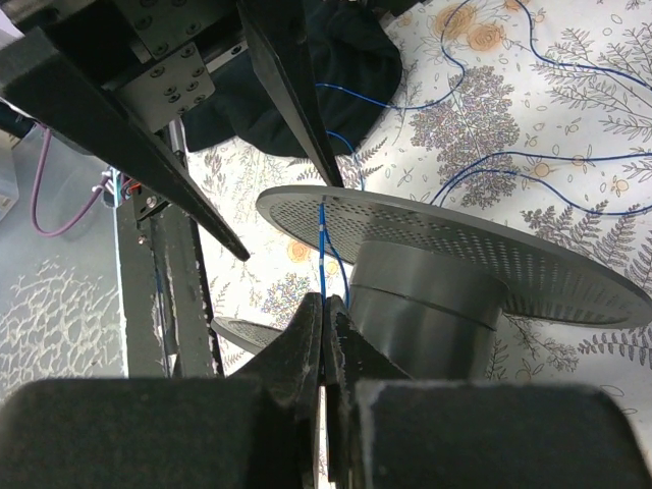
The vector from the spool near (462, 256) to the spot at pixel (163, 403) has a length of 0.169 m.
Comparing the spot at pixel (77, 365) and the spool near (462, 256), the smaller distance from the camera belongs to the spool near (462, 256).
The 3D distance between the spot at pixel (371, 39) and the spot at pixel (220, 227) comes to 0.297 m.
Along the camera's viewing axis, the spot at pixel (220, 227) is 0.197 m out.
The spot at pixel (77, 365) and the spot at pixel (569, 183) sit about 0.558 m from each other.
The z-distance from the camera to the spot at pixel (569, 183) is 0.312 m.
